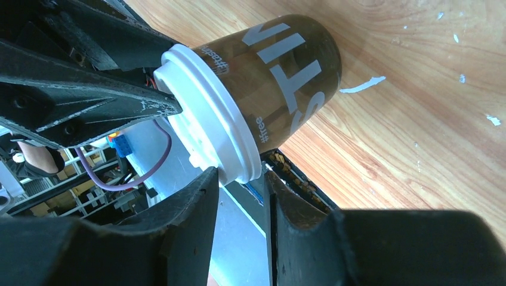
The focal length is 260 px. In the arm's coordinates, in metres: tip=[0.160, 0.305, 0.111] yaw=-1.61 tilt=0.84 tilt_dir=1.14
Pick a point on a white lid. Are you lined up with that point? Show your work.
White lid: pixel (209, 126)
Going straight down, the gripper lands at: (330, 116)
Gap right in the picture ≈ -0.001 m
Gap up in the picture ≈ 0.037 m (measured parallel to the ground, though from here the point appears below the landing spot)
Picture right, in the arm's axes = (cos(yaw), sin(yaw)) = (cos(-1.61), sin(-1.61)) = (-0.039, -0.999)
Picture up, in the arm's axes = (-sin(yaw), cos(yaw)) = (0.999, -0.039)
Move = gap right × picture right + gap up × picture up = -0.001 × (-0.039, -0.999) + 0.037 × (0.999, -0.039) = (0.037, 0.000) m
Target = tip + move = (0.160, 0.305) + (0.037, 0.000) = (0.197, 0.305) m
Distance to move = √(0.037² + 0.000²) = 0.037 m
Lined up (within 0.02 m)? 0.037 ≥ 0.02, so no
